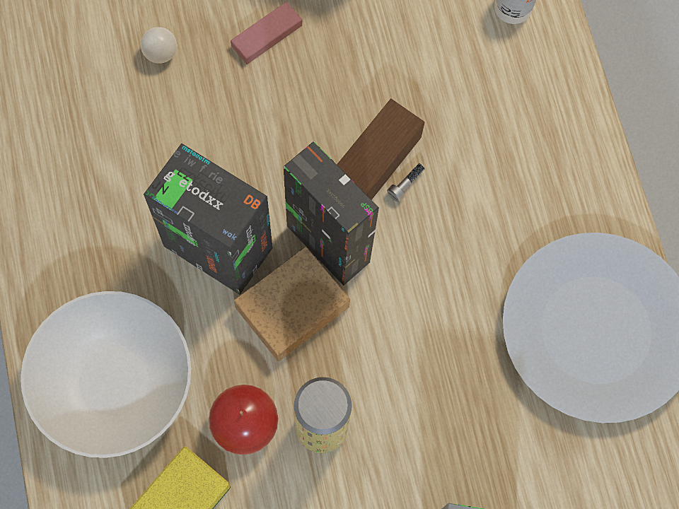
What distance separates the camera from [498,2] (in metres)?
1.322

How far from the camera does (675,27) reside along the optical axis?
2231 mm

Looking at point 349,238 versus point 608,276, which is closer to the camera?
point 349,238

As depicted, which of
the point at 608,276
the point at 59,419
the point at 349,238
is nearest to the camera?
the point at 349,238

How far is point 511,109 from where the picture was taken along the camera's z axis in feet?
4.296

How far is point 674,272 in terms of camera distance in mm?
1233

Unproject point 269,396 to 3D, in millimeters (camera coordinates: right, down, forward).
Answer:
(-70, 142, 1164)

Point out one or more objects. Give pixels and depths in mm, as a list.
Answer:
- box (211,218): 1091 mm

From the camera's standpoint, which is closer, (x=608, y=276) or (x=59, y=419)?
(x=59, y=419)

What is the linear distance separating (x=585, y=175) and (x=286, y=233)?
0.335 m

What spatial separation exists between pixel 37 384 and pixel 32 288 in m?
0.115

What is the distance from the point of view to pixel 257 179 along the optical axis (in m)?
1.277

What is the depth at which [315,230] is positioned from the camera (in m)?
1.170

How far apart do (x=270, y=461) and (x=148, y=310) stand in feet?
0.644

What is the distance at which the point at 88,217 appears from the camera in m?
1.260

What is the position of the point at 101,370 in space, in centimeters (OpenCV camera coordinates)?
(-24.5, 12.0, 120.6)

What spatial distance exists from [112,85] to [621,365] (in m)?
0.631

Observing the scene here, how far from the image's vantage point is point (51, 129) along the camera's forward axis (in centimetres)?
128.9
